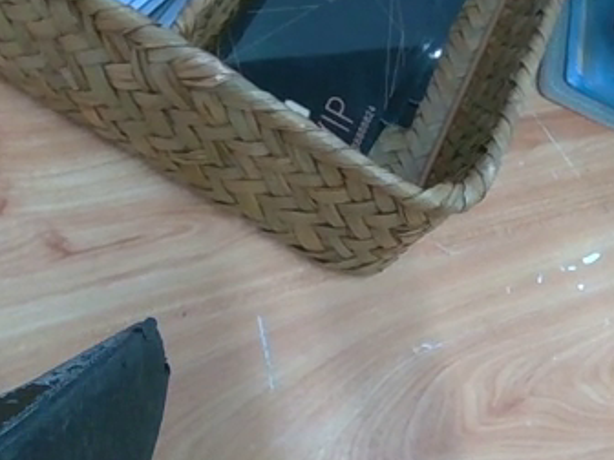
<question>Quick one: depth of pixel <137, 356> in inches? Reply in plain English.</question>
<answer>Around 5.4 in.</answer>
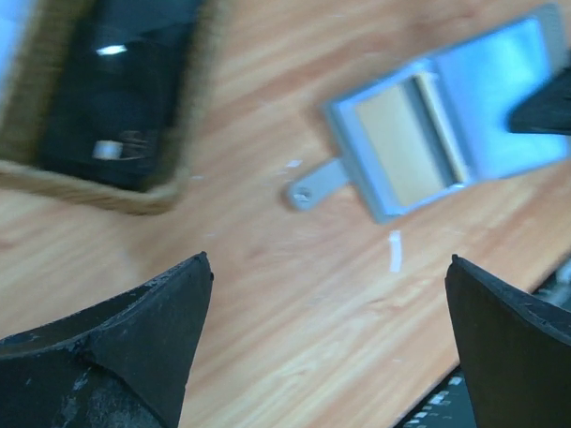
<question>Quick one: depth of pixel <153, 110> in inches? Reply in plain English.</question>
<answer>Around 10.6 in.</answer>
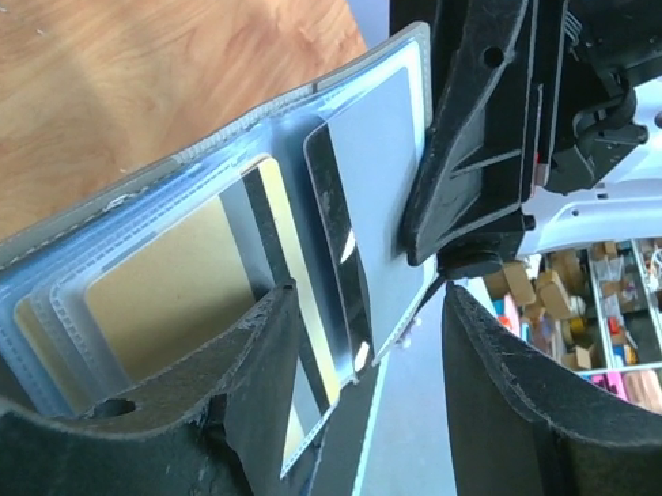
<question>Quick one: depth of pixel <264, 283> in inches? Reply in plain English.</question>
<answer>Around 5.9 in.</answer>
